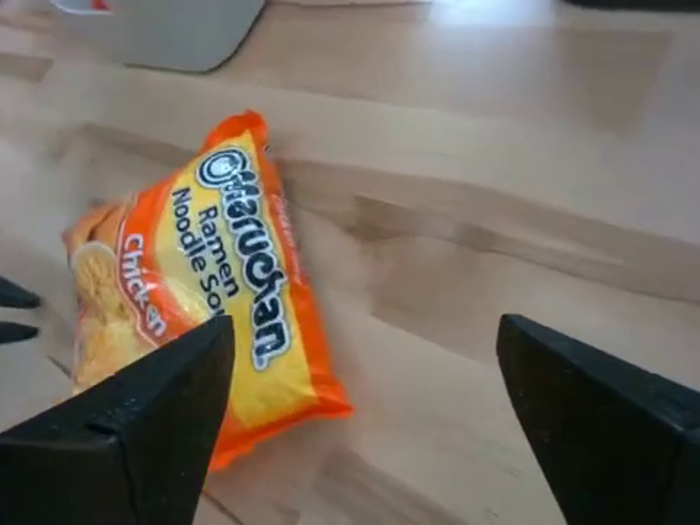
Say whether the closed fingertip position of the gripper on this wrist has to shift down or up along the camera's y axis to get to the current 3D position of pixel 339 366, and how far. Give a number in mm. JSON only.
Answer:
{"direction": "down", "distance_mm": 21}

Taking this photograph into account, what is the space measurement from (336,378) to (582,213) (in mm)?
102

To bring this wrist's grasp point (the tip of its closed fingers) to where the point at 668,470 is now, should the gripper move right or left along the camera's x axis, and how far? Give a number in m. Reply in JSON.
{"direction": "right", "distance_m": 0.035}

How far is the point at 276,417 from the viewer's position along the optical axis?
6.14 inches

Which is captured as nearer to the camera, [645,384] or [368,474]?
[645,384]

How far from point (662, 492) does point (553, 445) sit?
0.079 feet

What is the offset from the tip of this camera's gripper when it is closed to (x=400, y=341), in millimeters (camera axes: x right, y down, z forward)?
(11, 11, 61)

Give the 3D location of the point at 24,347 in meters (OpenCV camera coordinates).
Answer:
(-0.183, 0.048, 0.258)

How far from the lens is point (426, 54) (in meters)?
0.213

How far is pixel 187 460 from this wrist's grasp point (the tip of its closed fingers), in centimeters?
4.8

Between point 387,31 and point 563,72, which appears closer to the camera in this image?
point 563,72

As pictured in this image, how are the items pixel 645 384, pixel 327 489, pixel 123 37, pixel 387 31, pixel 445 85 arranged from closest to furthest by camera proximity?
pixel 645 384, pixel 327 489, pixel 445 85, pixel 387 31, pixel 123 37

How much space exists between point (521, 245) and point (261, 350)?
9.6 centimetres

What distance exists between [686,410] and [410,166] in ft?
0.471

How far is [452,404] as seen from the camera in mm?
155

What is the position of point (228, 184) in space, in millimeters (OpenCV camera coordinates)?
(-50, -32, 193)

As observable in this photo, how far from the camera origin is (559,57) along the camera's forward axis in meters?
0.184

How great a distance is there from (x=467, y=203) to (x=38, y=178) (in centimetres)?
29.5

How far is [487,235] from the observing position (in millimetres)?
171

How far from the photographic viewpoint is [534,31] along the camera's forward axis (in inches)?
7.60

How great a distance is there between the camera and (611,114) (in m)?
0.168

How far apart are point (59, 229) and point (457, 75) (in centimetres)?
24.6

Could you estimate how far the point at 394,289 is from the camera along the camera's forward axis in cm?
17.8

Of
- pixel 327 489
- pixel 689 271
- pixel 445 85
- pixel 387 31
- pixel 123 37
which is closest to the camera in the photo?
pixel 689 271

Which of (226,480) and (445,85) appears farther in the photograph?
(445,85)

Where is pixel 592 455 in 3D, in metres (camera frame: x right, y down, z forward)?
(0.039, 0.031, 0.077)

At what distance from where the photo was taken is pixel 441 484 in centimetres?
14.8
